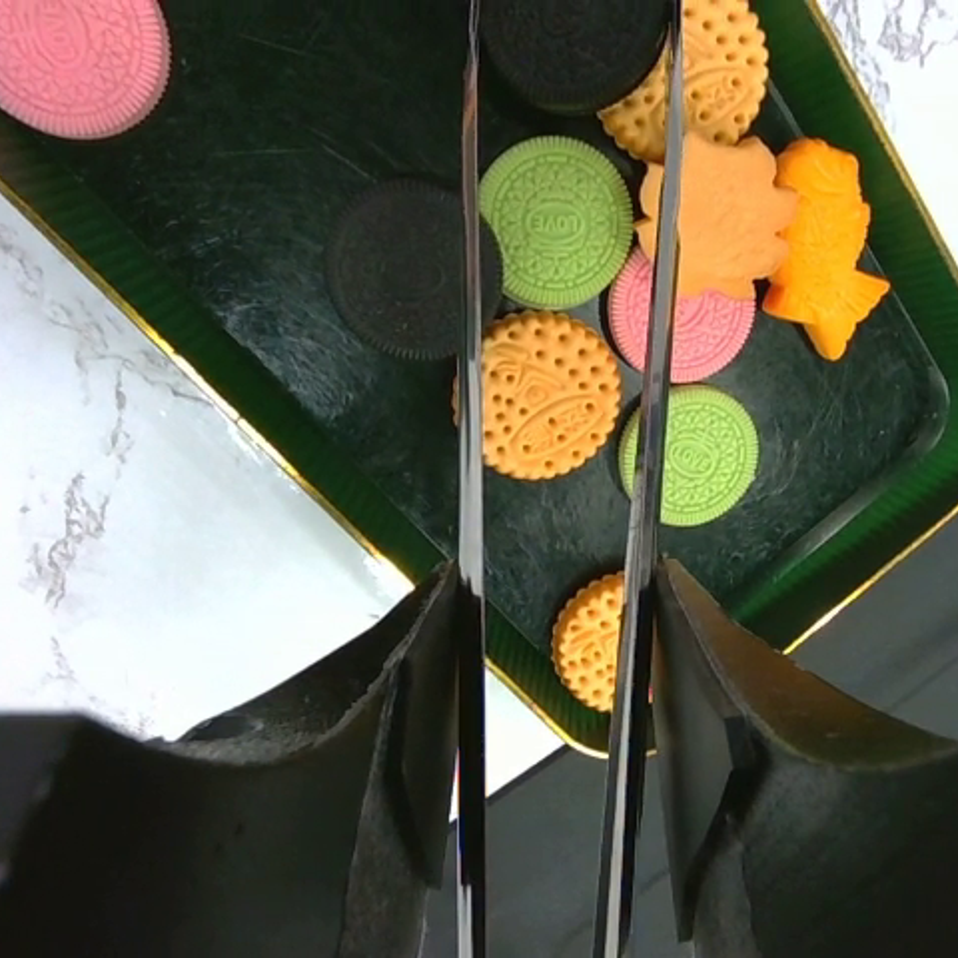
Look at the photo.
Question: If the tray seen at (x=200, y=214) were knocked straight sideways toward the closer of the photo's left and right edges, which edge would it head for, right or left?
Answer: Left.

Question: Hit the tray seen at (x=200, y=214) sideways toward the farthest side edge of the frame. Which way is that, right or left?
Answer: Right.

